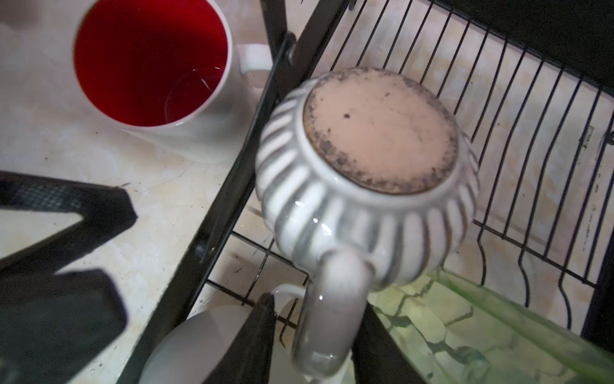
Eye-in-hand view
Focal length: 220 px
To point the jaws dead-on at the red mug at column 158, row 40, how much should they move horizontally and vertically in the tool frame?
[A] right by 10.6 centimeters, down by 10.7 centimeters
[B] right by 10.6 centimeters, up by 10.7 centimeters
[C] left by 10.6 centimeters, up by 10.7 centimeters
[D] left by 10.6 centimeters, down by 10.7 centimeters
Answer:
[C] left by 10.6 centimeters, up by 10.7 centimeters
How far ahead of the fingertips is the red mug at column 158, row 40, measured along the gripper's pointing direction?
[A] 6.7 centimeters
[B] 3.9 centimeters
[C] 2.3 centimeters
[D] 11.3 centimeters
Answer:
[D] 11.3 centimeters
